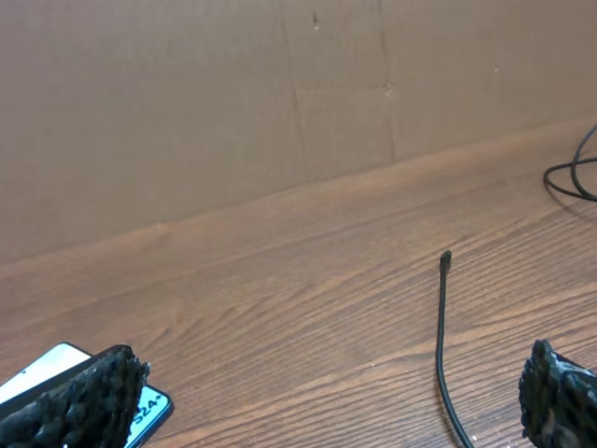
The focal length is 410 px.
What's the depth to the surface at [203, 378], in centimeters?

33.3 cm.

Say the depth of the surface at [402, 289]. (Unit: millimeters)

379 mm.

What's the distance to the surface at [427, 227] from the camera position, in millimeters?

467 mm.

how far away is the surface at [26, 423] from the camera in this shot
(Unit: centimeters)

6.7 cm.

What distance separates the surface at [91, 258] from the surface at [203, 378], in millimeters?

310 mm.

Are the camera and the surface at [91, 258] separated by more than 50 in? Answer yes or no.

No.

